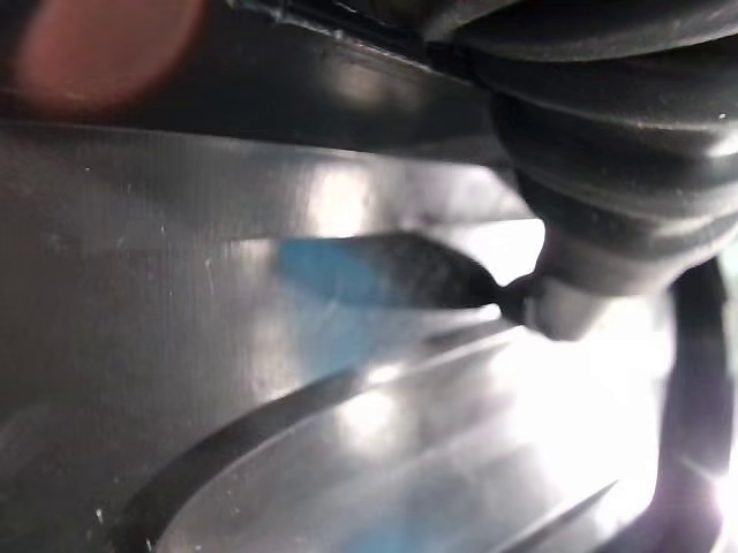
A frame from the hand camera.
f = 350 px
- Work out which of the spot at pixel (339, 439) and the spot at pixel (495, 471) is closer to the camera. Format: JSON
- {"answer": "spot at pixel (339, 439)"}
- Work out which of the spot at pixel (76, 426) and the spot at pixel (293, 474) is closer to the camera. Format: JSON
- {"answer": "spot at pixel (76, 426)"}
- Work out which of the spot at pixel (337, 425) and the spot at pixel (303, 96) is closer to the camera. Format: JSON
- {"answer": "spot at pixel (303, 96)"}
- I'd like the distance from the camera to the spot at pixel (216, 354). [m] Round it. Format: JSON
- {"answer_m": 0.08}
